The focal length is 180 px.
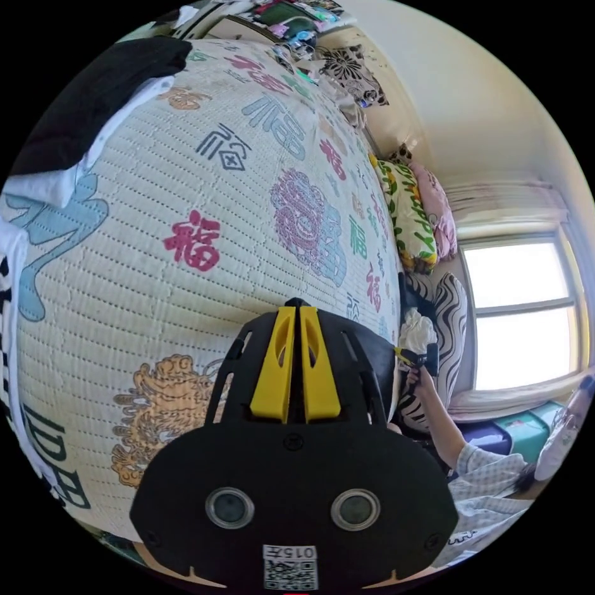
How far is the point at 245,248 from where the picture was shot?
163 mm

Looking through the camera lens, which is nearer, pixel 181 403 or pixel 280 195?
pixel 181 403

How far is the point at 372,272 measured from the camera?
441 millimetres

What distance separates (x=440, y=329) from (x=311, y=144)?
1.036 m

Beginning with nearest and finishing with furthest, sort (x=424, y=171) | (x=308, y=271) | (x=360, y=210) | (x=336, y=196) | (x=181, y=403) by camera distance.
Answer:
1. (x=181, y=403)
2. (x=308, y=271)
3. (x=336, y=196)
4. (x=360, y=210)
5. (x=424, y=171)

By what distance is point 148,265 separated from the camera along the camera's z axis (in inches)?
3.87

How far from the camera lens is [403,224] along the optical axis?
98.6 centimetres

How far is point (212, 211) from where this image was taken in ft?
0.450

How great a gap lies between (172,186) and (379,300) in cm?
49.2

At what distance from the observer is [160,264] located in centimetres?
10.5

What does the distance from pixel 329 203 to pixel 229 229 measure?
23.4 centimetres

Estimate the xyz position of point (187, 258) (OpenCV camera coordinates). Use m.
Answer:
(-0.085, -0.031, 0.121)

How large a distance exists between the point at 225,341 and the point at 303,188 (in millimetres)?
243

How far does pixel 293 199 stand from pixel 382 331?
1.407 feet

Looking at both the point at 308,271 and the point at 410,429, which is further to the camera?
the point at 410,429

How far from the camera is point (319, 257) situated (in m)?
0.254

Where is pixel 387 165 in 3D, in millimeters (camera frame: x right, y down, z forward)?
(685, -1009, 1034)

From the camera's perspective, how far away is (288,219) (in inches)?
8.33

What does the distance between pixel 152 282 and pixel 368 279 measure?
1.365ft

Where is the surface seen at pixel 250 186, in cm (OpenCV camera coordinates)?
(-5.2, -12.0, 16.8)

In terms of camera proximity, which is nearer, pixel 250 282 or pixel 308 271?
pixel 250 282

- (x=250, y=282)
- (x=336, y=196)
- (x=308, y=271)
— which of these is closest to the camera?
(x=250, y=282)

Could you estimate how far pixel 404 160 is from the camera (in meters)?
1.189
